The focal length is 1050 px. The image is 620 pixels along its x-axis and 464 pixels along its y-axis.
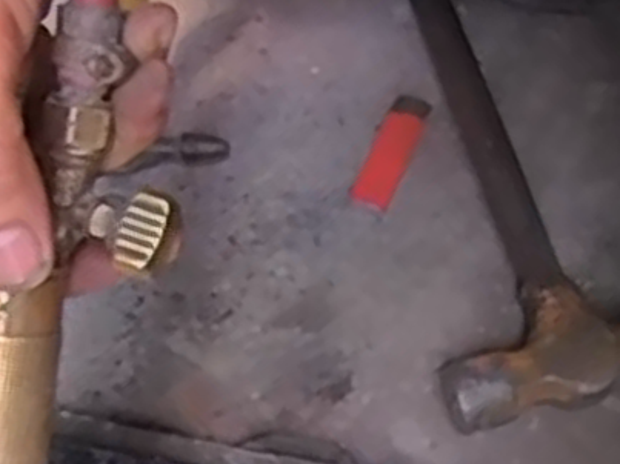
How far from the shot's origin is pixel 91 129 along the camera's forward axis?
291mm

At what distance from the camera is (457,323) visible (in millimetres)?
577

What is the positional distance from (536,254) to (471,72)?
144 millimetres

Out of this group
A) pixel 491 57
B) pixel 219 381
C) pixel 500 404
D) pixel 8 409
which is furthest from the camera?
pixel 491 57

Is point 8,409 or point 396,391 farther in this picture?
point 396,391

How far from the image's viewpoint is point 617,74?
64.1 centimetres

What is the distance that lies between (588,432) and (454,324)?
9.5 centimetres

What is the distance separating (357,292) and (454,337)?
62 millimetres

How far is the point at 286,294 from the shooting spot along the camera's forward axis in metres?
0.61

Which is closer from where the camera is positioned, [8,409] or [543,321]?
[8,409]

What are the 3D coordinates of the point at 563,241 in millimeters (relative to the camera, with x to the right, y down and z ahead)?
(147, 6, 593)

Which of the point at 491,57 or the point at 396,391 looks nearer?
the point at 396,391

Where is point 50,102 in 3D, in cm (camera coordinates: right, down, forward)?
(-6.6, -3.4, 29.2)

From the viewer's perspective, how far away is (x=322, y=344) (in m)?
0.59

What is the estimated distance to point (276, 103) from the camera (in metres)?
0.67

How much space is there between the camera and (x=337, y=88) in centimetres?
66.8

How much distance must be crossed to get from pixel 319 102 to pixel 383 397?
200 mm

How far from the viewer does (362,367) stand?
57.7 cm

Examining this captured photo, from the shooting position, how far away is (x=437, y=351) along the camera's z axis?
572 mm

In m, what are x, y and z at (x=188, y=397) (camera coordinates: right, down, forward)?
(-0.064, 0.090, 0.587)

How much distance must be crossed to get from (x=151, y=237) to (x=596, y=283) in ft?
1.16

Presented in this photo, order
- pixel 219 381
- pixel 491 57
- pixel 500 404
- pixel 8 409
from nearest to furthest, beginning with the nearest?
pixel 8 409 → pixel 500 404 → pixel 219 381 → pixel 491 57

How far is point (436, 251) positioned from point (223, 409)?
5.80 inches
